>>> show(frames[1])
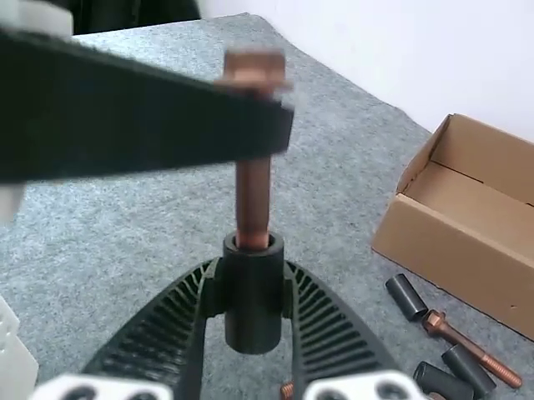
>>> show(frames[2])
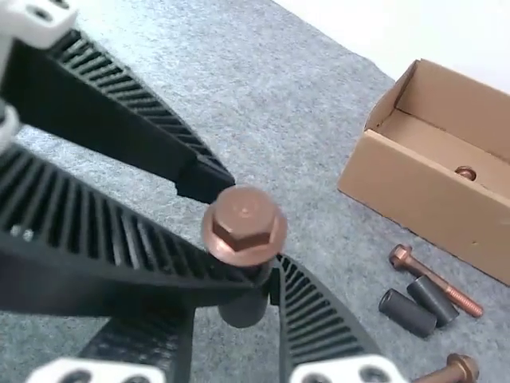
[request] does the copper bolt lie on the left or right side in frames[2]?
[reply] Right
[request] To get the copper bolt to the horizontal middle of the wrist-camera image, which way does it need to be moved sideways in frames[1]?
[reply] Left
